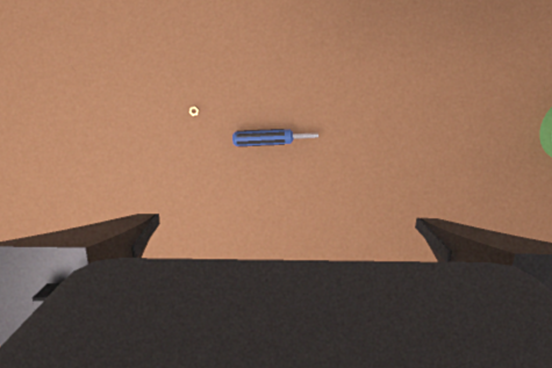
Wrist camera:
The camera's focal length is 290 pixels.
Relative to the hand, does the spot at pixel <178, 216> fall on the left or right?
Left
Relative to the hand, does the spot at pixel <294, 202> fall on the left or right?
Right
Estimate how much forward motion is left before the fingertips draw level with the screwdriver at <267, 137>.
9.0 inches
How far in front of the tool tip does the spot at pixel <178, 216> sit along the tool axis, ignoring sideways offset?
9.7 inches
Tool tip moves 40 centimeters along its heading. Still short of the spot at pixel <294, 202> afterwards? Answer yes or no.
No
